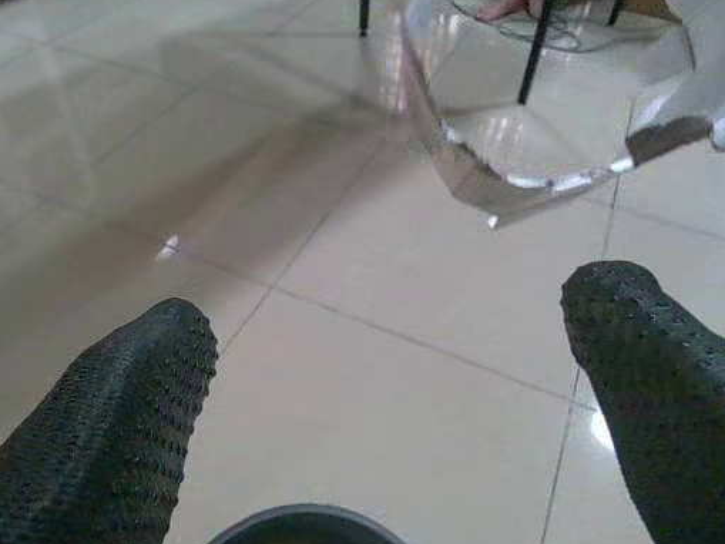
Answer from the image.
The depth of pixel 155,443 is 74 mm.
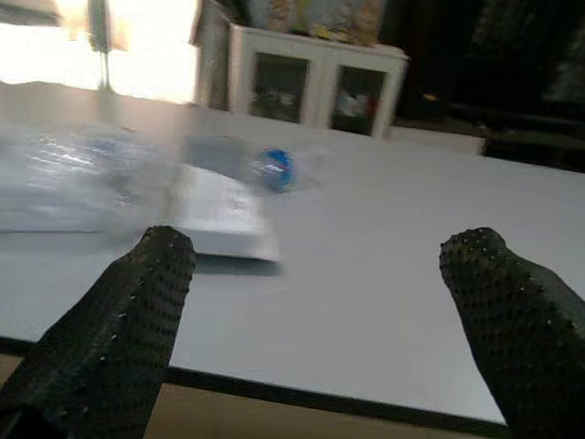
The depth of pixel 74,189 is 306 mm.
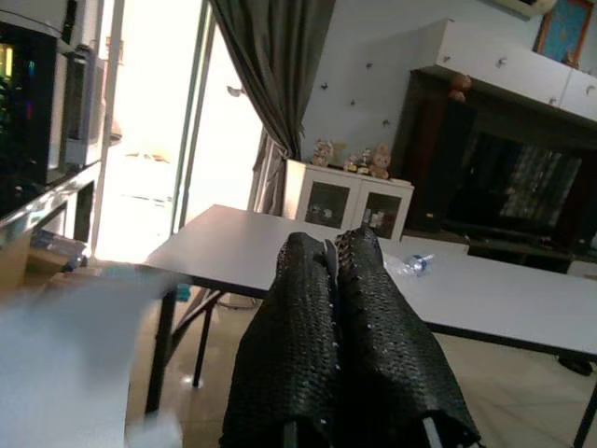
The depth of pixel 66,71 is 1070 mm.
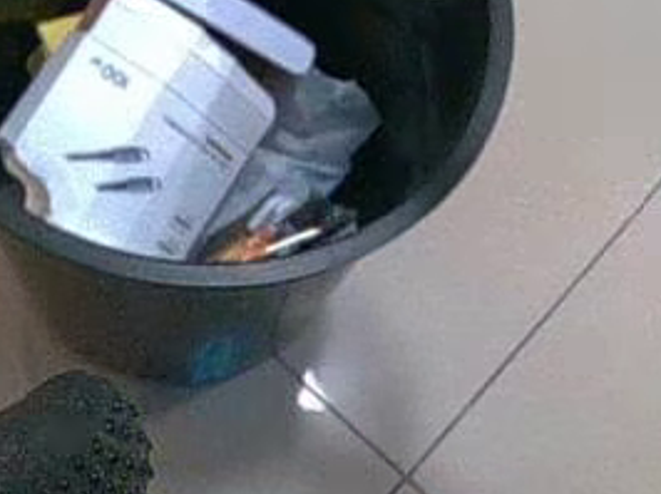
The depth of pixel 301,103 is 541 mm.
